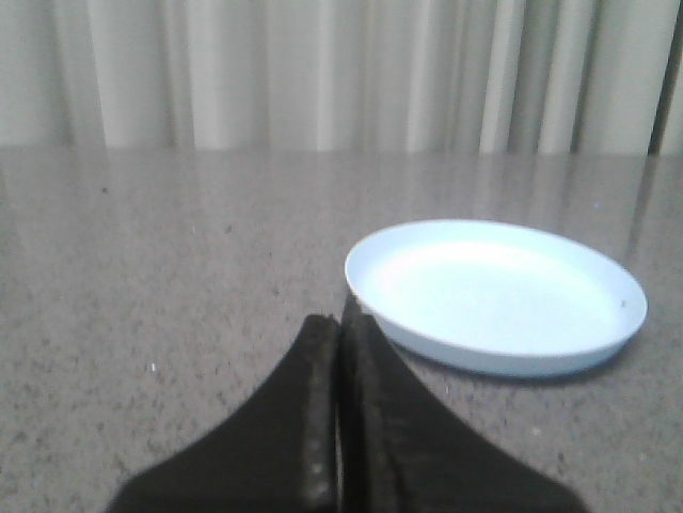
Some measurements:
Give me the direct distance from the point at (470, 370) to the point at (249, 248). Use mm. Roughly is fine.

They're about 213 millimeters apart.

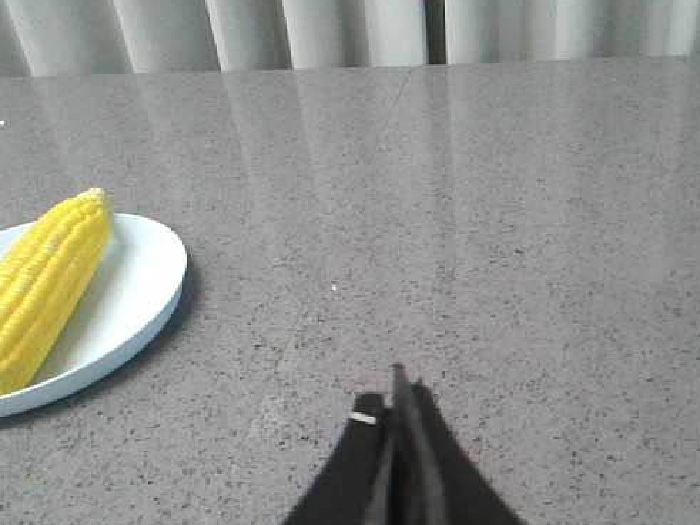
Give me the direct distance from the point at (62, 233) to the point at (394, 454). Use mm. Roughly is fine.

They're about 384 millimeters apart.

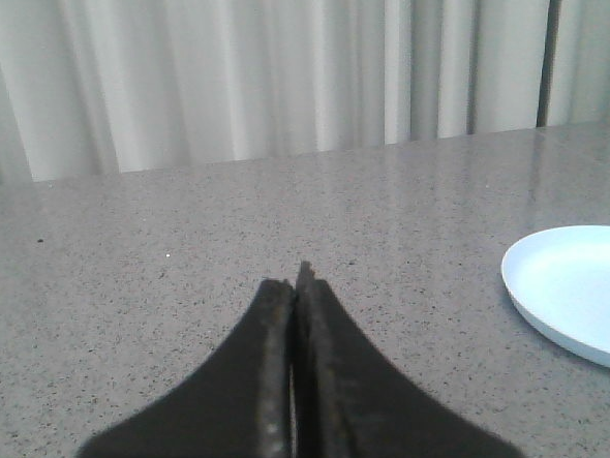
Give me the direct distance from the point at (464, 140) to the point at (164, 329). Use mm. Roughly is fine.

They're about 557 millimeters apart.

